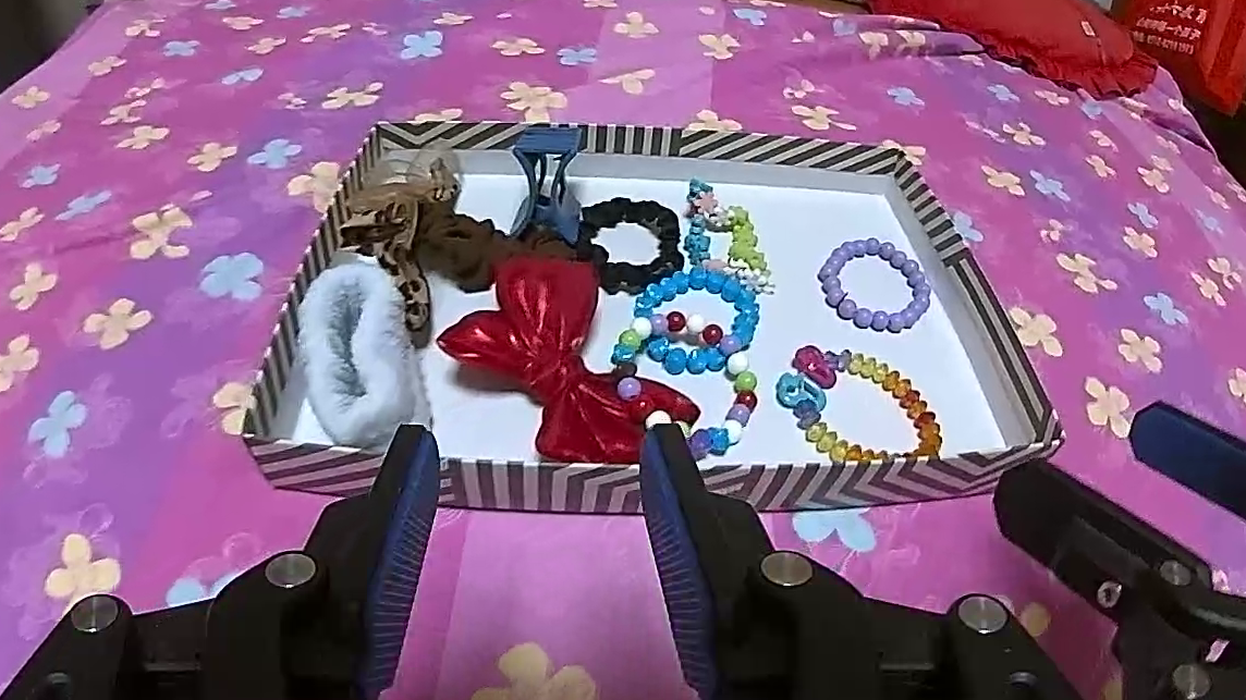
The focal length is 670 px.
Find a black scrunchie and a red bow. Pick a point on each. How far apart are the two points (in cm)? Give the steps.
Black scrunchie: pixel (659, 220), depth ~ 34.9 cm
Red bow: pixel (532, 343), depth ~ 27.5 cm
Gap in the image plane ~ 8.7 cm
Depth gap = 34.9 - 27.5 = 7.4 cm
Straight-line distance = sqrt(gap in the image plane**2 + depth gap**2) = sqrt(8.7**2 + 7.4**2) = 11.4 cm
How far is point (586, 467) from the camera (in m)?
0.213
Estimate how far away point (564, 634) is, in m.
0.204
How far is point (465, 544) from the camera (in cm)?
23.0
